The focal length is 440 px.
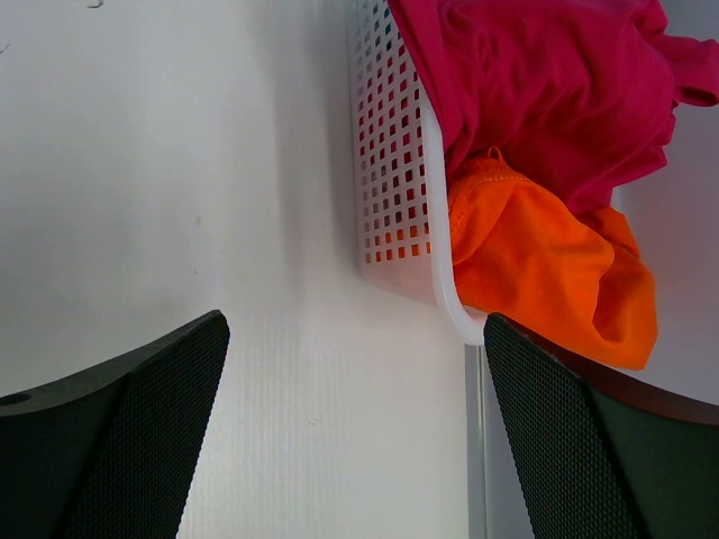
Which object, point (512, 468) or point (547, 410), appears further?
point (512, 468)

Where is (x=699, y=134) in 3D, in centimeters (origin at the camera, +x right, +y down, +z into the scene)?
(26.8, -10.7, 34.5)

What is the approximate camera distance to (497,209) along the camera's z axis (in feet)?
0.782

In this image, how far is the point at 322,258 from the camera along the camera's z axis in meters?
0.296

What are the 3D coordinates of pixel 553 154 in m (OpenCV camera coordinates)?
(0.125, -0.075, 0.286)

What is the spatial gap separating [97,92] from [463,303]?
220 mm

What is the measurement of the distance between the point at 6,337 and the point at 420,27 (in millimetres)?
233

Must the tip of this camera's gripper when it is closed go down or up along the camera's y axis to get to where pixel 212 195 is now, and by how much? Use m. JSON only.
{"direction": "up", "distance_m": 0.060}

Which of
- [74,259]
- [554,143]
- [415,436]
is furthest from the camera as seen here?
[415,436]

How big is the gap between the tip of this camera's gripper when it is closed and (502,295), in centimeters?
12.3

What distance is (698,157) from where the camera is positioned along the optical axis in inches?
13.60

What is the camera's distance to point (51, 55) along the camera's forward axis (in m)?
0.205

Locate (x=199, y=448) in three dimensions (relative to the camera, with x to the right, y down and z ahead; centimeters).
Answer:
(-4.6, 5.2, 12.6)

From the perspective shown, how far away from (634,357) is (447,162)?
180 mm

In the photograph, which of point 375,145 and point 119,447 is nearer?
point 119,447

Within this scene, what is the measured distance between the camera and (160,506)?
10.1 cm

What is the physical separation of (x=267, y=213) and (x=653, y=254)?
319mm

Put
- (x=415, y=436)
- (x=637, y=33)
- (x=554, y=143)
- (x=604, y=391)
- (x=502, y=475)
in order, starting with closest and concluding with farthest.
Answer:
(x=604, y=391)
(x=637, y=33)
(x=554, y=143)
(x=415, y=436)
(x=502, y=475)

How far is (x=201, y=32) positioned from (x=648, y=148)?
0.946 ft

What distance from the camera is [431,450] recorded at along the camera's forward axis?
35.3cm

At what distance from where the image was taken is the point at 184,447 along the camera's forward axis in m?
0.115

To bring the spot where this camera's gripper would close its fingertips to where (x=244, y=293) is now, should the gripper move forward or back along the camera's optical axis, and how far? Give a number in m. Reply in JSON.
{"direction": "forward", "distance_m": 0.110}

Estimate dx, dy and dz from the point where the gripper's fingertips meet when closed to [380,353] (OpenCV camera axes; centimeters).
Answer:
(1.7, 4.4, 17.5)

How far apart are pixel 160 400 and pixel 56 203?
151 millimetres

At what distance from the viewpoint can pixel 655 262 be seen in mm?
366

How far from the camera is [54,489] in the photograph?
0.067 meters
